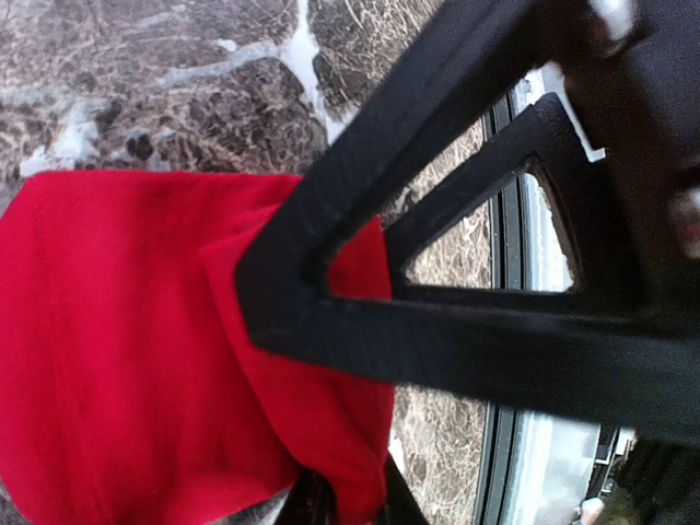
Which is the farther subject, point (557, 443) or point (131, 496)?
point (557, 443)

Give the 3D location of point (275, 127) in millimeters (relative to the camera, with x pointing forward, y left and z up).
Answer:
(91, 17, 35)

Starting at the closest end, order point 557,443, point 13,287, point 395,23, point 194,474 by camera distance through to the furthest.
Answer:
point 13,287, point 194,474, point 395,23, point 557,443

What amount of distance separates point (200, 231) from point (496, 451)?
195 millimetres

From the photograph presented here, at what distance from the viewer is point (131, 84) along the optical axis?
0.066 meters

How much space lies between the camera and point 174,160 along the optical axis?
7.4 centimetres

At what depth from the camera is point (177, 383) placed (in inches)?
2.81

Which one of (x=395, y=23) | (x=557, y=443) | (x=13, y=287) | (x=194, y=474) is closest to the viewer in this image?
(x=13, y=287)

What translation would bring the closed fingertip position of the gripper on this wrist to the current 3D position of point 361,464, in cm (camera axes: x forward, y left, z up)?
(-1.8, -0.2, 0.9)

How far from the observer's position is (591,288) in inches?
2.95

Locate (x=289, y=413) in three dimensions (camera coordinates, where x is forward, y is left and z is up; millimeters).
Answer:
(75, 11, -32)

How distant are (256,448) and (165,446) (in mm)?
23

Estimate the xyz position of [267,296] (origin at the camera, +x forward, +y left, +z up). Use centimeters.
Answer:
(6.4, 1.3, -0.6)

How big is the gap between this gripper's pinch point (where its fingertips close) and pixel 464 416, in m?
0.086

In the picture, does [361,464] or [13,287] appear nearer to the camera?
[13,287]

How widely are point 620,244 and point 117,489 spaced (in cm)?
12.4

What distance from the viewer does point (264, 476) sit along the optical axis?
0.083 m

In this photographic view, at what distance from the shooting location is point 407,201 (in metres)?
0.128

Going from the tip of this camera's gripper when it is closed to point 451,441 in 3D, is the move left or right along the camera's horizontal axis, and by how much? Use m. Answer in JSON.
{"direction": "right", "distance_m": 0.046}

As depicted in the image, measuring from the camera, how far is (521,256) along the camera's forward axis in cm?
20.1

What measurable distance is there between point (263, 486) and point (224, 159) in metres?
0.081

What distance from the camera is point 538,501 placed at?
0.827ft

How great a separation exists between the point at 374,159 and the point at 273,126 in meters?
0.053

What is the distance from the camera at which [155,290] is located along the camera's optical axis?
0.070 meters

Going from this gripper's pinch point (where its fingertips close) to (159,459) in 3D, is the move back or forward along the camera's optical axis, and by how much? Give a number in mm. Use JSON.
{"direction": "back", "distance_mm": 23}
